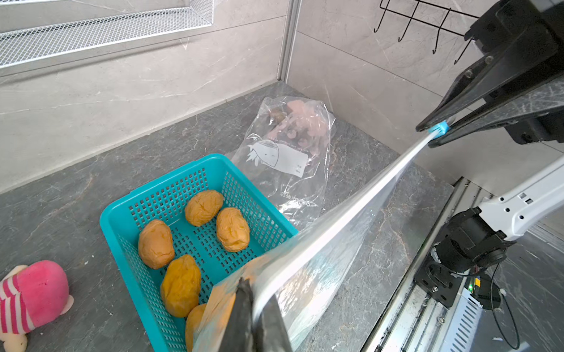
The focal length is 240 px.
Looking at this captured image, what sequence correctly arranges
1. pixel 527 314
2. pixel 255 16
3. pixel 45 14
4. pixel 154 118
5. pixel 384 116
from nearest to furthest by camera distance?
pixel 45 14, pixel 527 314, pixel 154 118, pixel 255 16, pixel 384 116

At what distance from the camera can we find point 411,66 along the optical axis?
0.746 meters

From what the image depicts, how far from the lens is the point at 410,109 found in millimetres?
803

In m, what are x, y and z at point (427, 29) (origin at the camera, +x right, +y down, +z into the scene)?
(0.388, -0.374, 0.682)

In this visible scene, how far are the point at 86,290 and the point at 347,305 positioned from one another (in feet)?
1.586

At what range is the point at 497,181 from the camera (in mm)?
745

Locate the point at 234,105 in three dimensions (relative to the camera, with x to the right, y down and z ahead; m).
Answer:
(-0.173, -0.239, 0.845)

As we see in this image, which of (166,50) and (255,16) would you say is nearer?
(166,50)

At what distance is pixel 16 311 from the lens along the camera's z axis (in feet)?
1.102

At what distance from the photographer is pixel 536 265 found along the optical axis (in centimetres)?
63.2

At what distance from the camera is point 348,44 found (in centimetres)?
83.5

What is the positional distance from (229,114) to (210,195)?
14.67 inches

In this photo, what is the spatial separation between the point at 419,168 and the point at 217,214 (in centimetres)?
62.6

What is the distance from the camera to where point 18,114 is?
0.457m

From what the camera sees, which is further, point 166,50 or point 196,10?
point 166,50

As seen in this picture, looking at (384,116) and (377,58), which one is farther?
(384,116)

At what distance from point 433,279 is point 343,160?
34.4 centimetres

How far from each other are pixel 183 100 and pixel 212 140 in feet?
0.569

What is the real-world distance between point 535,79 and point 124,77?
72.2cm

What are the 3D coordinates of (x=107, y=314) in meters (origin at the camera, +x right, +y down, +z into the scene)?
(-0.300, 0.222, 0.400)

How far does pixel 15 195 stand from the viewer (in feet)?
1.606

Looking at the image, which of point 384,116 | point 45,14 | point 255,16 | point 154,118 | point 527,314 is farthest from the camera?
point 384,116

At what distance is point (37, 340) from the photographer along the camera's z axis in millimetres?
359
